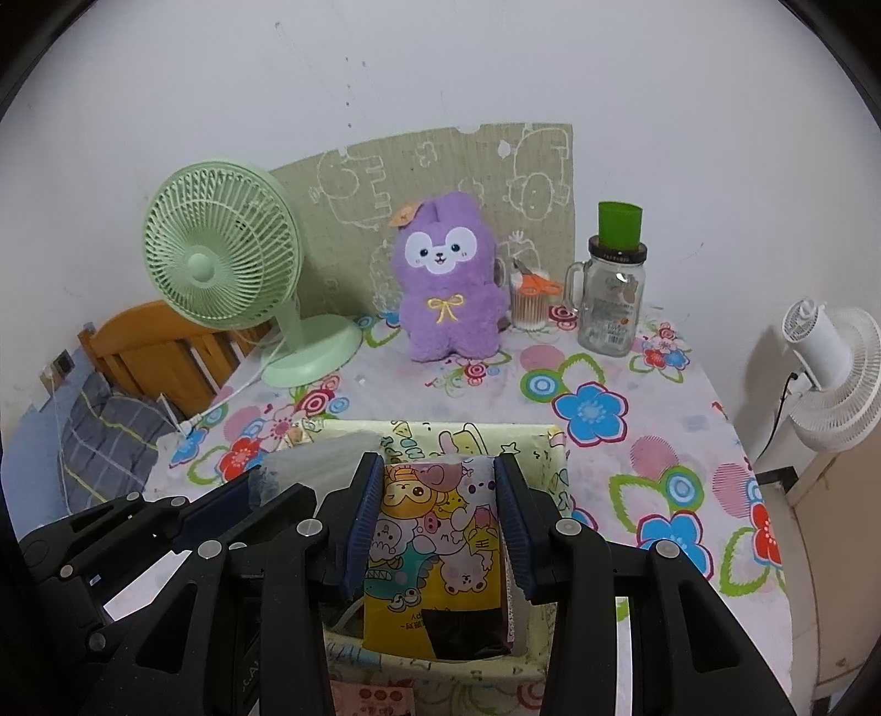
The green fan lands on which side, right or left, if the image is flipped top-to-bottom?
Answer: left
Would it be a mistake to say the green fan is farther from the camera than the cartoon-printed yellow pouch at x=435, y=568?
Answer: no
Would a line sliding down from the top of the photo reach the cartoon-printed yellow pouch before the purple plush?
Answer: no
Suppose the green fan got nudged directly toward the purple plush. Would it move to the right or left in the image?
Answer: right
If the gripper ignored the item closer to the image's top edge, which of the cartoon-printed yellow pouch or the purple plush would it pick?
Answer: the cartoon-printed yellow pouch
